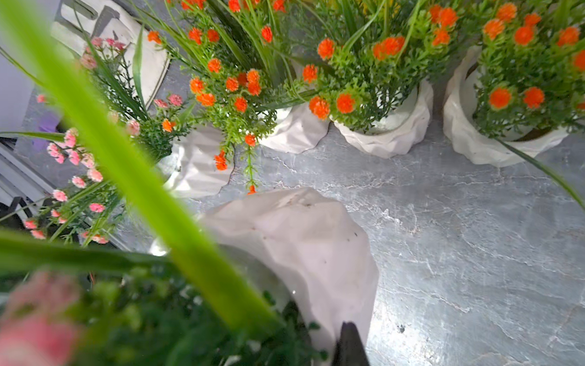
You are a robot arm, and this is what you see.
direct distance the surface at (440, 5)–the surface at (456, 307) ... 24.4 centimetres
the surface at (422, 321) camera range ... 28.0 centimetres
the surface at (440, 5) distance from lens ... 14.2 centimetres
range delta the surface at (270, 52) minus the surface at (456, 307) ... -7.4 centimetres
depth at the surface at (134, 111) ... 26.5 centimetres
